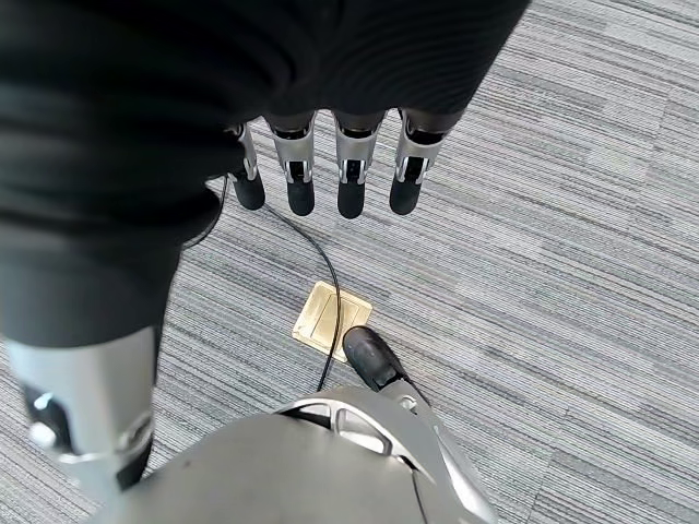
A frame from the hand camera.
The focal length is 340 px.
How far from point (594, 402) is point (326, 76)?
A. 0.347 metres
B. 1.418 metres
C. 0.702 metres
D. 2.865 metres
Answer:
C
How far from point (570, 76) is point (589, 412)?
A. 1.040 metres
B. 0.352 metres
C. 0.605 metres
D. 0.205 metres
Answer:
C
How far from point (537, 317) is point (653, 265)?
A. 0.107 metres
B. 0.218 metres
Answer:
B
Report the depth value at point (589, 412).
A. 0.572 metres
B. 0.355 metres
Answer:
A
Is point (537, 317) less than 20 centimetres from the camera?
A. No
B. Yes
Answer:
A
